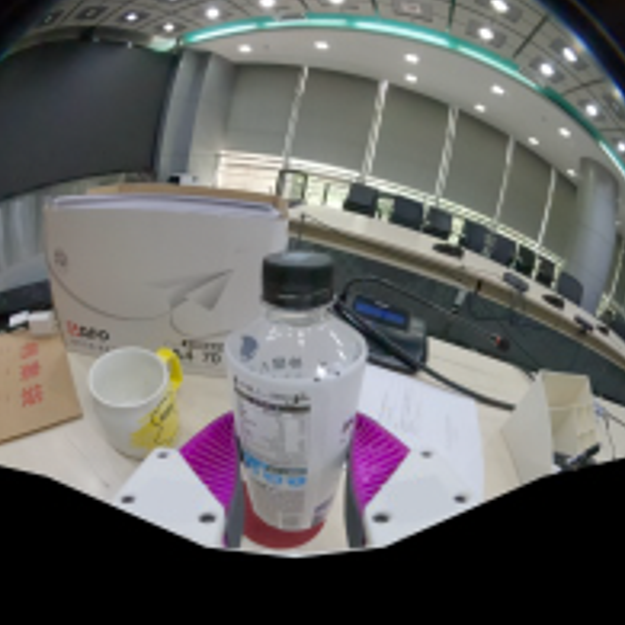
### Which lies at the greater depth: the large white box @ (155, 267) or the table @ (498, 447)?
The table is the farther one.

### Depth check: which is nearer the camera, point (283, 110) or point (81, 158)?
Point (81, 158) is the nearer one.

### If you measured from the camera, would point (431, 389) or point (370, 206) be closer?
Looks like point (431, 389).

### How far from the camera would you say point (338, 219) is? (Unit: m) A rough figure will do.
I'd say 1.8 m.

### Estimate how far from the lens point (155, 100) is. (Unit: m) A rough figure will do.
Roughly 2.8 m from the viewpoint.

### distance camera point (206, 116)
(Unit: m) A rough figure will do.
I'd say 3.5 m.

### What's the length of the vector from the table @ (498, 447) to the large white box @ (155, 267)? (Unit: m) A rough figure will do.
They're about 0.5 m apart.

